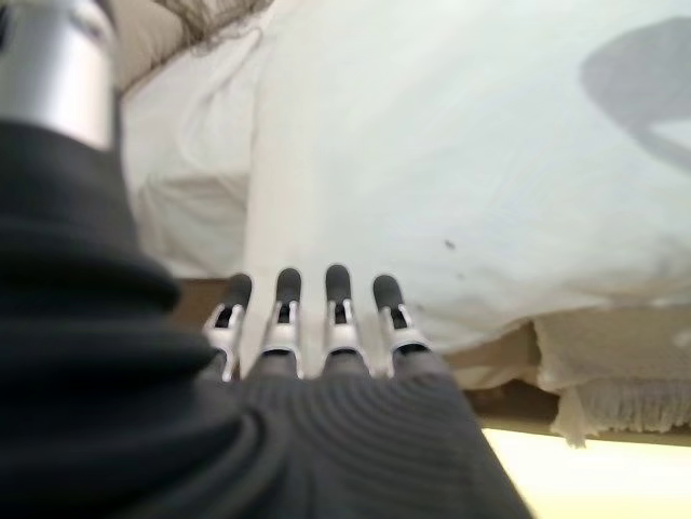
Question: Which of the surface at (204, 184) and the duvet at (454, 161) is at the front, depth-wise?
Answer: duvet at (454, 161)

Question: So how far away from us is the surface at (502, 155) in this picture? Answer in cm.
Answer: 26

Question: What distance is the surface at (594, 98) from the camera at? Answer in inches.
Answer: 10

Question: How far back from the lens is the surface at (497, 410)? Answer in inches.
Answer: 13

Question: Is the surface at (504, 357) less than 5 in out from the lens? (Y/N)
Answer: N

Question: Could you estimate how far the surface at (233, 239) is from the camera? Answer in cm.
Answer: 50

